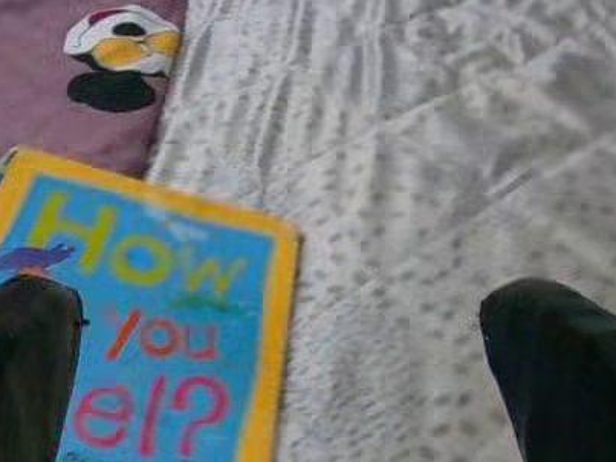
the spot at (193, 129) camera distance (mm): 420
camera-to-glossy rectangular book @ (118, 360) distance (mm): 262
the quilted mattress @ (483, 129) camera distance (mm): 435
the spot at (272, 118)–the quilted mattress @ (483, 129) distance (mm): 141
lens-to-spot at (90, 2) distance (mm): 490
